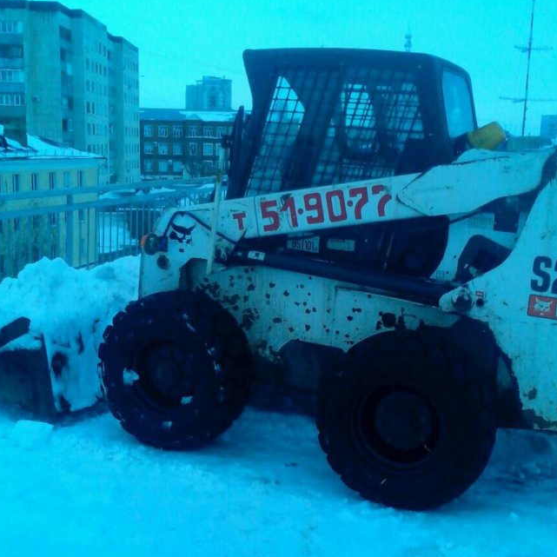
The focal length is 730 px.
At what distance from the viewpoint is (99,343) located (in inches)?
208

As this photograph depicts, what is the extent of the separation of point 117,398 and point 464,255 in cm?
231

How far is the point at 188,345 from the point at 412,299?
1.37 meters

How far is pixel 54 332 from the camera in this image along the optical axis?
5.03m

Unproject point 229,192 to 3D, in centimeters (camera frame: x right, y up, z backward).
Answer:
(-32, 56, -475)

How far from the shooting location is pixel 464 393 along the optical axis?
364cm

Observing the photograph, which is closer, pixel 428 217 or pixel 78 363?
pixel 428 217

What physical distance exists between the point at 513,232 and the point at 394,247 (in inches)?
26.4

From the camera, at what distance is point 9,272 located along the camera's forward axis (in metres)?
6.87

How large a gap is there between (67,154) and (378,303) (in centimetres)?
2672

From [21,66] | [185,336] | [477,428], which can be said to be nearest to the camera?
[477,428]

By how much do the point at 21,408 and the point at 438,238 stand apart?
2985 millimetres

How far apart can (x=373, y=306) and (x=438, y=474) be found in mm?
1010

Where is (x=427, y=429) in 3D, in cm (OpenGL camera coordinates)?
(79, -80, -383)

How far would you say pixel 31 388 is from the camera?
192 inches

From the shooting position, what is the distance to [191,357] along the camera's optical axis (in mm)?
4419

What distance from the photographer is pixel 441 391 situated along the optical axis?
3673mm

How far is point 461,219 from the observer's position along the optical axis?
4.11 metres

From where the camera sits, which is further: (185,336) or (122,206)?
(122,206)

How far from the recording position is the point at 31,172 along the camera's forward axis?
22071 millimetres

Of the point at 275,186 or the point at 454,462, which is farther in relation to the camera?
the point at 275,186

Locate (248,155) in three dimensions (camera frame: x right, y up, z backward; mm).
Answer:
(-194, 782, -4651)

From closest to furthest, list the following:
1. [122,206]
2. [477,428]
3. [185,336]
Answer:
[477,428] < [185,336] < [122,206]
